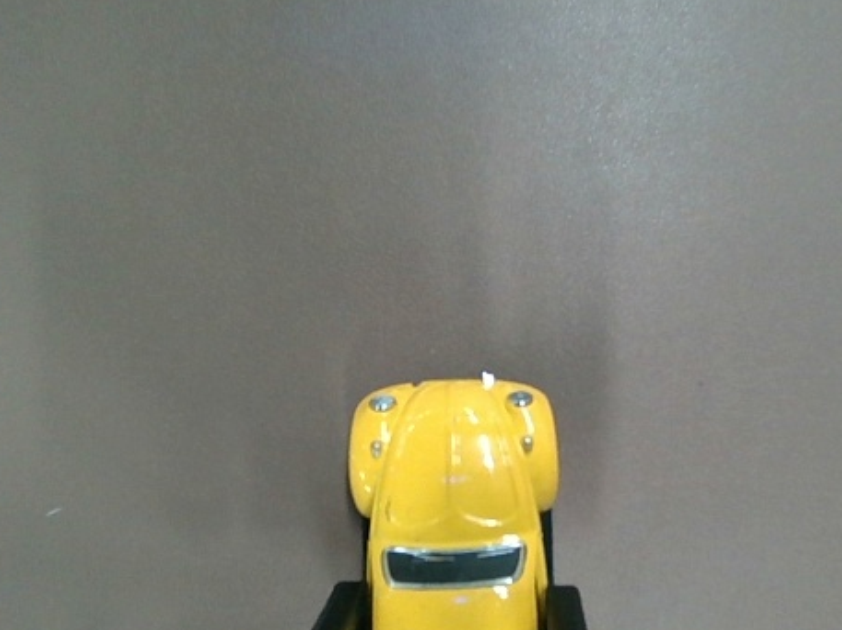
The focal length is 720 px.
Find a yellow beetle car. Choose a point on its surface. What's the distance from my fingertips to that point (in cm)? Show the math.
Where the fingertips would meet: at (460, 625), depth ~ 16.4 cm
Yellow beetle car: at (452, 459), depth ~ 14.3 cm
Ahead = object depth - fingertip depth = 14.3 - 16.4 = -2.1 cm
Right of the fingertips ~ 0.0 cm
Down from the fingertips ~ -4.1 cm
Distance = sqrt(ahead**2 + right**2 + down**2) = sqrt((-2.1)**2 + 0.0**2 + (-4.1)**2) = 4.6 cm
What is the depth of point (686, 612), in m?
0.18
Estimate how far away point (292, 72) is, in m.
0.17
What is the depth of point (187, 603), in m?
0.17
